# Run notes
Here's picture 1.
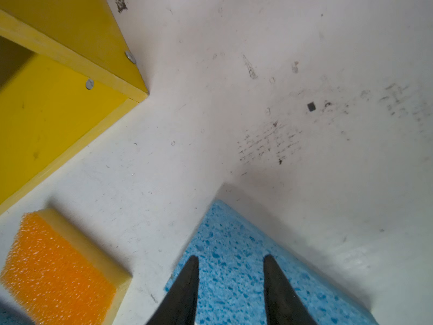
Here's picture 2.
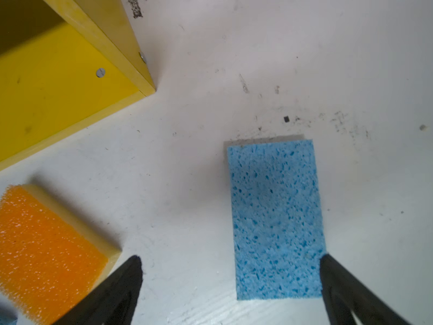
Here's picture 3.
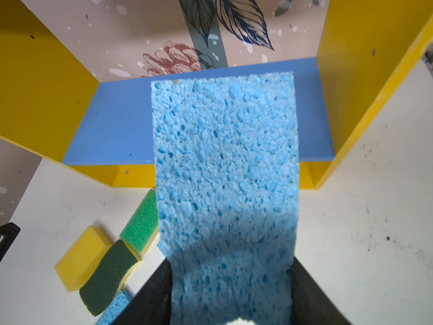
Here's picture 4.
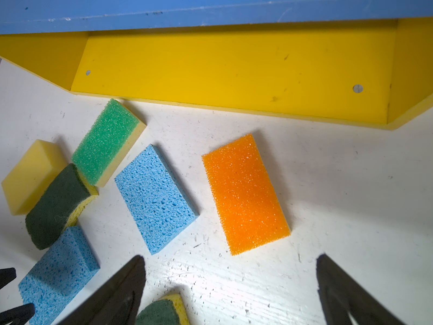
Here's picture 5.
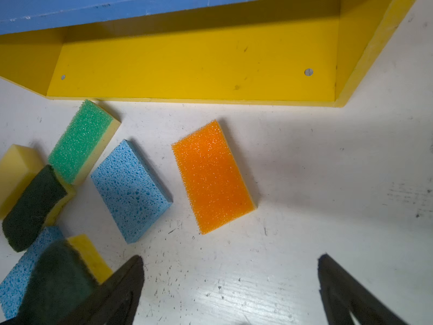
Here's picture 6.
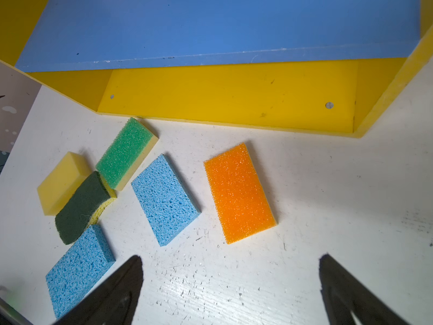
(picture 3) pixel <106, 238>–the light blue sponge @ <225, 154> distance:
462 millimeters
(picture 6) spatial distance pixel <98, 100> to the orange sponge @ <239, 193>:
379 millimeters
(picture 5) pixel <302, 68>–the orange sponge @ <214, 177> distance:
166 millimeters
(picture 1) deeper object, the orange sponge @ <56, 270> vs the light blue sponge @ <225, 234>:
The orange sponge
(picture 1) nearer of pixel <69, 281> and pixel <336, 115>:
Pixel <336, 115>
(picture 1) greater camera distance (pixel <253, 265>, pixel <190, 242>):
Pixel <190, 242>
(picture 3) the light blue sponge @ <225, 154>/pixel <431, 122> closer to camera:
The light blue sponge @ <225, 154>
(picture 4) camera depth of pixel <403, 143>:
175 millimeters
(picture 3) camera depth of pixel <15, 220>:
544 millimeters
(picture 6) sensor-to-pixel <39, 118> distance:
533 millimeters
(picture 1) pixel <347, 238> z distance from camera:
113 millimeters
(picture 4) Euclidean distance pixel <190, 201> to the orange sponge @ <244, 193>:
79 millimeters
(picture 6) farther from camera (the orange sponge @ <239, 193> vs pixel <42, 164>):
Pixel <42, 164>
